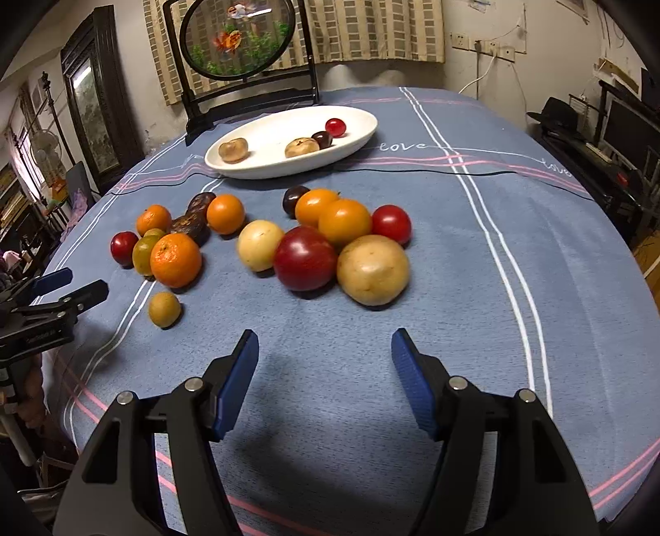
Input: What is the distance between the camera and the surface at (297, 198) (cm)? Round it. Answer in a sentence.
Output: The distance from the camera to the surface at (297, 198) is 22 cm.
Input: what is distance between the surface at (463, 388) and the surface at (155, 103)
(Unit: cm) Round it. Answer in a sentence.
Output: Going straight from the surface at (463, 388) to the surface at (155, 103) covers 185 cm.
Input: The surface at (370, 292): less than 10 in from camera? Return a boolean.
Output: true
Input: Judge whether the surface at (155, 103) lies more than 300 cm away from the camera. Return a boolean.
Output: false
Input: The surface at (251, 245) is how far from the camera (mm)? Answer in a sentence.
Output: The surface at (251, 245) is at a depth of 170 mm.
